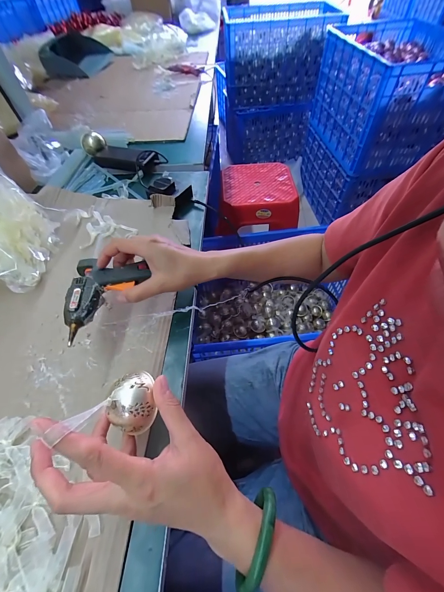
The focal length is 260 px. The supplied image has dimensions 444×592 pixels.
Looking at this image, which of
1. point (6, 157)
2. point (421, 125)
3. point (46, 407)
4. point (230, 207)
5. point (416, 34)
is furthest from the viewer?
point (416, 34)

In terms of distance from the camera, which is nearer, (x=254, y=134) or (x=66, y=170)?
(x=66, y=170)

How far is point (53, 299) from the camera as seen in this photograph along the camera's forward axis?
1.415 ft

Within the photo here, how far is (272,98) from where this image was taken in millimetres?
1858

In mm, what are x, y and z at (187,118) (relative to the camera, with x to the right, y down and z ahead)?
(-127, -644, 941)

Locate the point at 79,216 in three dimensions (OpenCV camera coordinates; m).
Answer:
(-0.292, -0.164, 0.532)

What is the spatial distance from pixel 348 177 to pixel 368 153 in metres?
0.14

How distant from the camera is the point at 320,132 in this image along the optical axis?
166.0 cm

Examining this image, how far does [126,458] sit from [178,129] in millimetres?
1107

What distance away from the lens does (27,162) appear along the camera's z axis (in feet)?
2.04

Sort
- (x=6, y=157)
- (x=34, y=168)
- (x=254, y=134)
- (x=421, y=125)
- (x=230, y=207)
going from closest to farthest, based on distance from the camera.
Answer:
1. (x=6, y=157)
2. (x=34, y=168)
3. (x=230, y=207)
4. (x=421, y=125)
5. (x=254, y=134)

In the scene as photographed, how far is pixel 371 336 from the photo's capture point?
0.26m

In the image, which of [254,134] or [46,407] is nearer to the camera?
[46,407]

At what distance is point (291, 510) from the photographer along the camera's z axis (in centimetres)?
38.8

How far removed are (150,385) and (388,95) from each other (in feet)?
4.57

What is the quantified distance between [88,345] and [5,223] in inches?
10.87

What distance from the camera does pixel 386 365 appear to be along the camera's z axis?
0.792 ft

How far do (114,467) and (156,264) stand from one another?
0.737 feet

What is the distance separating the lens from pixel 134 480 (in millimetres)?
189

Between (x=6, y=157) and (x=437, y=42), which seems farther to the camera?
(x=437, y=42)

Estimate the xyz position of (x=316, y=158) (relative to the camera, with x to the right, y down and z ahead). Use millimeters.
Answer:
(613, -892, 1680)

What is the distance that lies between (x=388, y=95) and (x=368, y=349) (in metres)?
1.27

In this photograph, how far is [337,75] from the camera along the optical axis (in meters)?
1.38
